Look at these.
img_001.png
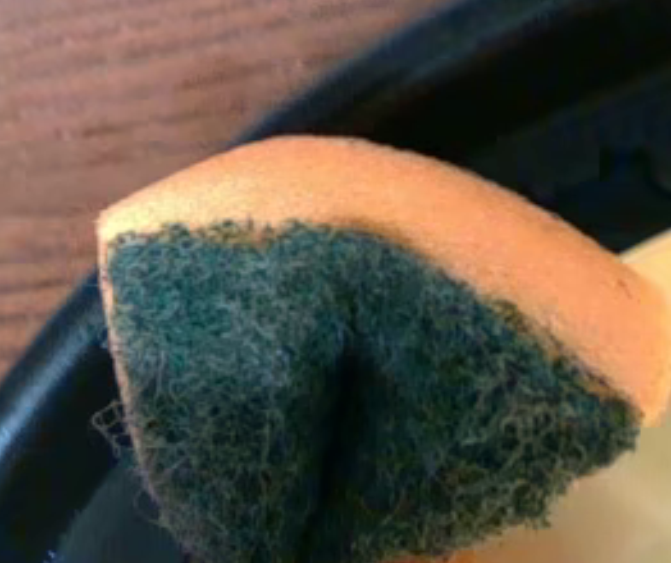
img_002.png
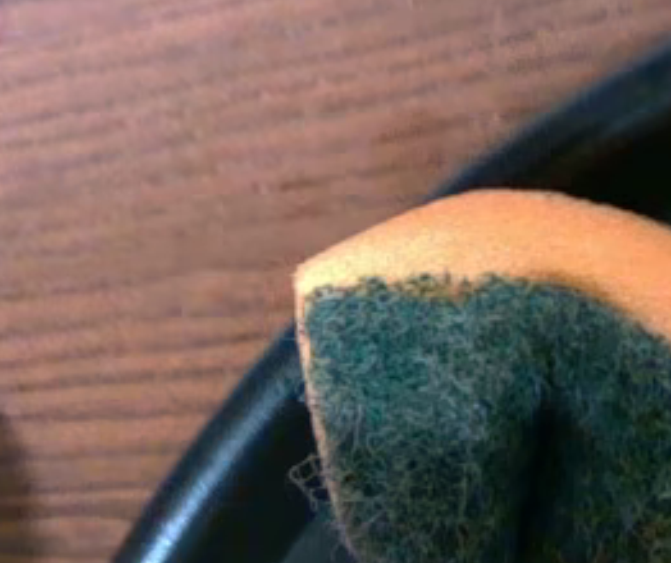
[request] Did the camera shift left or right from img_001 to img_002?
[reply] left
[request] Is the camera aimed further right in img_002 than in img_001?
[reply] no
